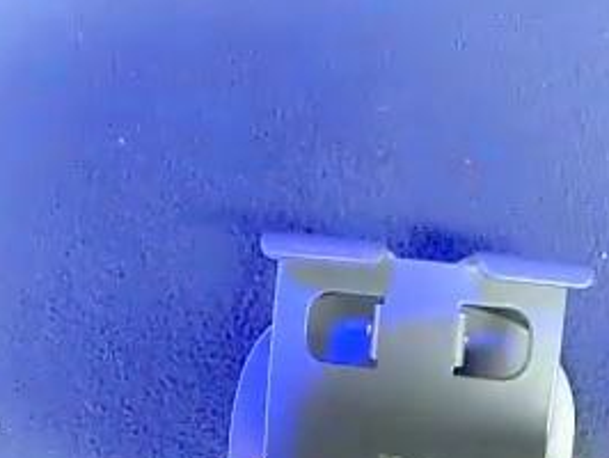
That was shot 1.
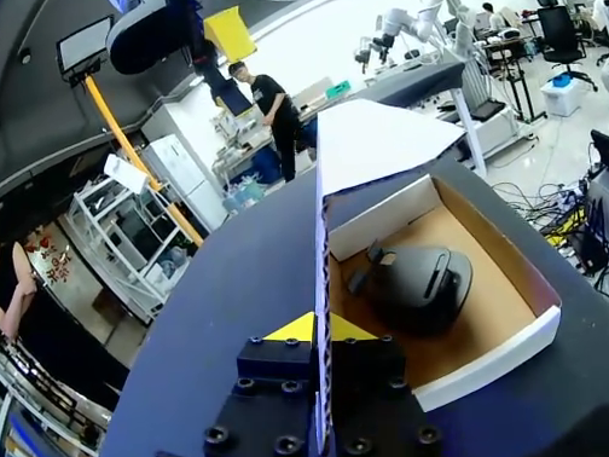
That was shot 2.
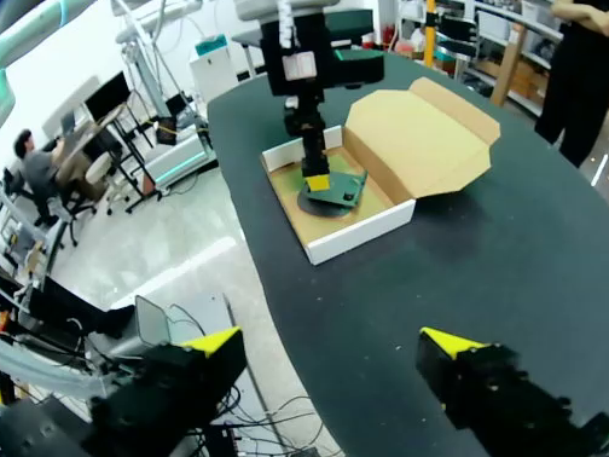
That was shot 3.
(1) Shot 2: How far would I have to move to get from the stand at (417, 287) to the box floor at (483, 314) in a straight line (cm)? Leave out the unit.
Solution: 5.5
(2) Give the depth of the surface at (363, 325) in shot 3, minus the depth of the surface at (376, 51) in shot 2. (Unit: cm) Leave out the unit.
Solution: -136.0
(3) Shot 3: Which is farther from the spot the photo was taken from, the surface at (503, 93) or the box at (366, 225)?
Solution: surface at (503, 93)
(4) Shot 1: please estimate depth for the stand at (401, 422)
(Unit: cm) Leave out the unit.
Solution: 8.5
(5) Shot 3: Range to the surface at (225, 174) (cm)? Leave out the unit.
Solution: 44.6
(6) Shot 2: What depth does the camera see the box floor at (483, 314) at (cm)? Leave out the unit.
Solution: 13.7
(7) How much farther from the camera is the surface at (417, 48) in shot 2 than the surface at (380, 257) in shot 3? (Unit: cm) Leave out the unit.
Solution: 271.1
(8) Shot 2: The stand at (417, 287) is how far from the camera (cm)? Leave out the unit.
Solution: 17.1
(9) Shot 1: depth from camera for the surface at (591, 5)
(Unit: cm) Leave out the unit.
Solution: 11.0
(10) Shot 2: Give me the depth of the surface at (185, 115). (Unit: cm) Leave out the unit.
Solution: 450.5
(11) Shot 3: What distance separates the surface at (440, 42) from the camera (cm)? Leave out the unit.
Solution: 121.1
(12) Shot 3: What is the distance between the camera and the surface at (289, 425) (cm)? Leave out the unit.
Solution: 73.5
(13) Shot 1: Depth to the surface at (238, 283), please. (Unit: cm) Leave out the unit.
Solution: 11.7
